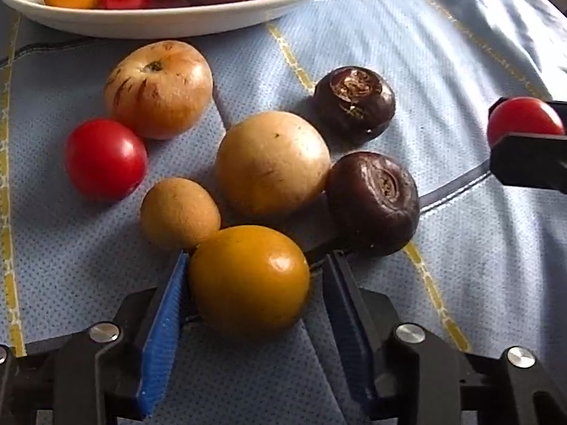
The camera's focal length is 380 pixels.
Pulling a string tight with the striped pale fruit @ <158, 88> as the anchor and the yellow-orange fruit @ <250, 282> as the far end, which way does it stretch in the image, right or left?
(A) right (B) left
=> A
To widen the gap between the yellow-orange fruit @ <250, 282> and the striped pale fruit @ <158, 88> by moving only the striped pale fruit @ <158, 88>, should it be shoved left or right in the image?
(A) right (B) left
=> B
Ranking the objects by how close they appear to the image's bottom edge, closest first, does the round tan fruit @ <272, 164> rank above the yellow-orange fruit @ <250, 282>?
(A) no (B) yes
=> A
